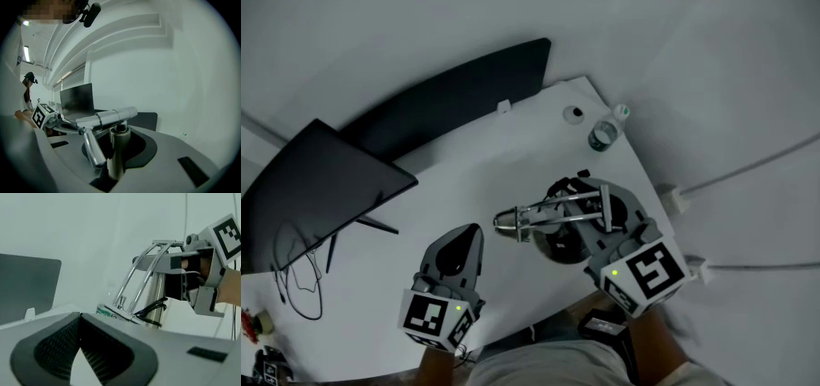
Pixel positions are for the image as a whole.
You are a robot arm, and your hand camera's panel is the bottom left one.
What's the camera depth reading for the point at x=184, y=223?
Roughly 571 millimeters

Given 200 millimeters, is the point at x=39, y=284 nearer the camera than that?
No

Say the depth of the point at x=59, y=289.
Roughly 550 millimeters

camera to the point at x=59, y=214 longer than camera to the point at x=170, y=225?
No

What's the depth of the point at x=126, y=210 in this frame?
Roughly 620 millimeters

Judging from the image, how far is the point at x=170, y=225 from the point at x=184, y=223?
Roughly 76 millimeters

